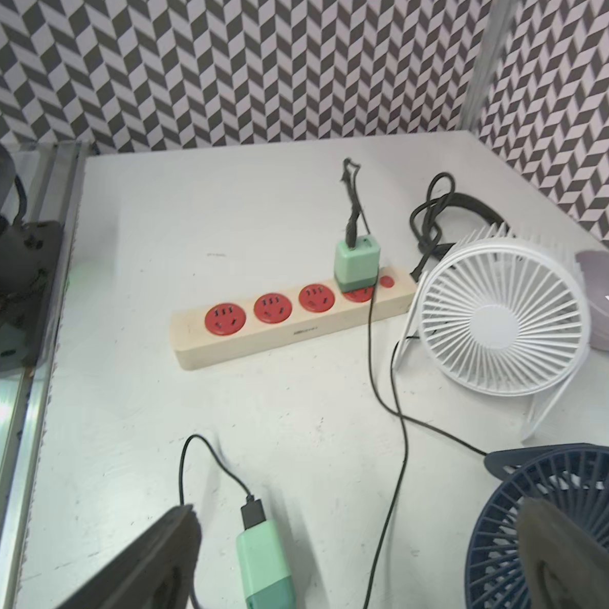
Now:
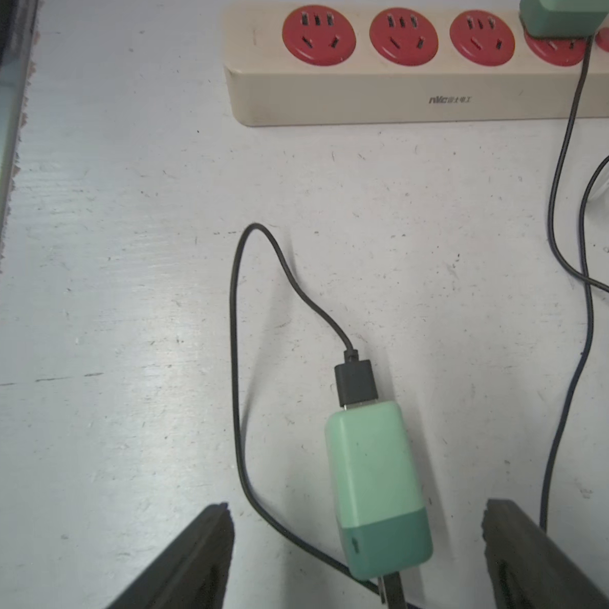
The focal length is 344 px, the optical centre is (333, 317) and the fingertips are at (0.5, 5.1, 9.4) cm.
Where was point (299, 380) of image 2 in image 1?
[227, 524]
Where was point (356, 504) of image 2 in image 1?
[252, 582]
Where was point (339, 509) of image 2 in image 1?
[244, 590]
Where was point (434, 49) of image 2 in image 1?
[290, 311]
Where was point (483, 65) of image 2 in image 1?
[318, 313]
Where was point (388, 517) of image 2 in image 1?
[269, 584]
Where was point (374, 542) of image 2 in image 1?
[262, 601]
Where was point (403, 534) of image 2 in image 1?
[280, 596]
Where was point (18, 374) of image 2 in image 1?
[44, 566]
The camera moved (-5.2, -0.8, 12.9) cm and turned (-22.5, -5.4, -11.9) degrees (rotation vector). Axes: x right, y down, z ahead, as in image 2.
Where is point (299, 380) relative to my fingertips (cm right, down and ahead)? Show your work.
In image 1: (227, 524)
Lens distortion: small
With the camera's turn undone = (227, 524) rotated by (22.5, 5.4, 11.9) degrees = (251, 348)
Disparity in x = 251 - 299 = -48 px
Pixels from centre = 251 - 333 = -82 px
Depth = (focal length · move right - pixels from centre · move ahead) / disparity = (344 · (-5.2) - (-82) · 12.9) / (-48) = (-1788.8 - (-1057.8)) / (-48) = -731 / (-48) = 15.2 cm
Right of the camera ≈ -1.5 cm
Down from the camera ≈ 2.6 cm
From the fingertips = (right, down, depth) - fingertips = (-1.5, 2.6, 15.2) - (0.5, 5.1, 9.4) = (-2.0, -2.5, 5.8) cm
Would the fingertips close on that exact spot? no
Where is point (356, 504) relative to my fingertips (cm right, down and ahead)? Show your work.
In image 1: (252, 582)
Lens distortion: small, but non-square pixels can throw off triangulation
Depth ≈ 10.9 cm
Right of the camera ≈ 0.7 cm
Down from the camera ≈ 5.6 cm
From the fingertips = (right, down, depth) - fingertips = (0.7, 5.6, 10.9) - (0.5, 5.1, 9.4) = (0.2, 0.5, 1.5) cm
Would the fingertips close on that exact spot? maybe
